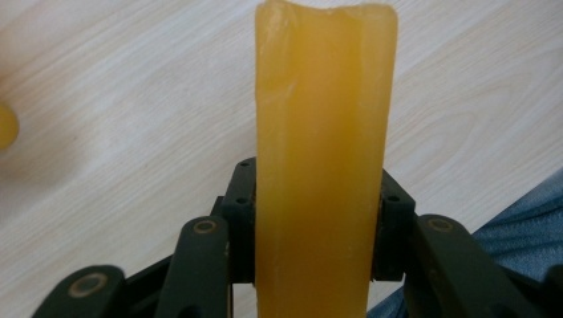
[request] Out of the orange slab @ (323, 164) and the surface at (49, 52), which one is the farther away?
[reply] The surface at (49, 52).
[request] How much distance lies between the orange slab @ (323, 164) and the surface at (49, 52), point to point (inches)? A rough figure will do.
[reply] Approx. 7 inches.
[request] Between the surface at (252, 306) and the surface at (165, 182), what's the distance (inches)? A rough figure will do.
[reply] Approx. 4 inches.
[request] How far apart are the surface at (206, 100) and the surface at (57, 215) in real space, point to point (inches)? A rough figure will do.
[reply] Approx. 4 inches.
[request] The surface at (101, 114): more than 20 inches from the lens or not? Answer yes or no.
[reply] No.
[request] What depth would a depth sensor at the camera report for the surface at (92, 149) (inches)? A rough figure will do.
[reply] Approx. 6 inches.
